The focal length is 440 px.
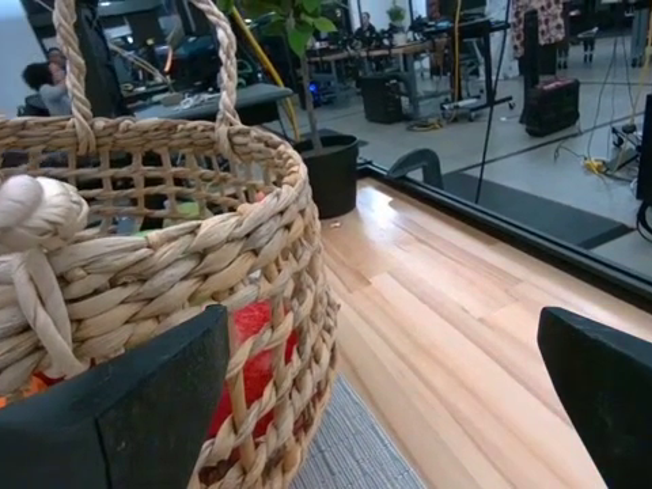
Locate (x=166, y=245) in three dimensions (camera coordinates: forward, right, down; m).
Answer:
(0.136, -0.048, 0.000)

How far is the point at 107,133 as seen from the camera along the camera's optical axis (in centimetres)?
34.4

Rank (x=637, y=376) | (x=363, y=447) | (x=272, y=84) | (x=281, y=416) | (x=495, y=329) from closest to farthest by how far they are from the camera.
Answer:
(x=637, y=376) → (x=281, y=416) → (x=363, y=447) → (x=495, y=329) → (x=272, y=84)

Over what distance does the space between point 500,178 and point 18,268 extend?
3.446 m

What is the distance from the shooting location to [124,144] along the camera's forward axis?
34.9 centimetres

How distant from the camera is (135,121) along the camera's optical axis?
0.343 m

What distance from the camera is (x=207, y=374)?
93mm

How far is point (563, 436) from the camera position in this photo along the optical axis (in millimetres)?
249

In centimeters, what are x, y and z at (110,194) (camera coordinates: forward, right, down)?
(37.8, -17.9, -4.1)

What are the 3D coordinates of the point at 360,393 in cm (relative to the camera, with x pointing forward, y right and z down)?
(31.6, 2.5, 10.7)

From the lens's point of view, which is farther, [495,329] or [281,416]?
[495,329]

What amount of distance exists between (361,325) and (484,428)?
0.482ft

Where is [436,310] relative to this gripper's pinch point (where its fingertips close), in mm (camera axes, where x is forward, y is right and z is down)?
(282, 83, 40)

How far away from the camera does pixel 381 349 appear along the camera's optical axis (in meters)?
0.356

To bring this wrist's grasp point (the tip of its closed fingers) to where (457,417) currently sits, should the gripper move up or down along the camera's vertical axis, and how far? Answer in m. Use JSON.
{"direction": "down", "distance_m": 0.092}

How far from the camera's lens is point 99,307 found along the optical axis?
126 millimetres

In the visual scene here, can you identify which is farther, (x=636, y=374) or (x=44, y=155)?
(x=44, y=155)

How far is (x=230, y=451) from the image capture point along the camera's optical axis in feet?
0.512

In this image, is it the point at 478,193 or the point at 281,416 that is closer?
the point at 281,416

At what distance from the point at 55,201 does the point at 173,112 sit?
1093 millimetres

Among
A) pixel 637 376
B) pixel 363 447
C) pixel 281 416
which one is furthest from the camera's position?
pixel 363 447

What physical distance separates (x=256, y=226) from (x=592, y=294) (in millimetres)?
331

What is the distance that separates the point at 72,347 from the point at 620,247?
2.441 meters

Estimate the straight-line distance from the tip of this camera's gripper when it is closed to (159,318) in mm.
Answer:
73

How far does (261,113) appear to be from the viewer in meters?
1.095

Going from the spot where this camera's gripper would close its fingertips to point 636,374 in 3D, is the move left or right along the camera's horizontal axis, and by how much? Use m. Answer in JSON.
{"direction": "right", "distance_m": 0.037}

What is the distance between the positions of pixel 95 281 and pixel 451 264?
388mm
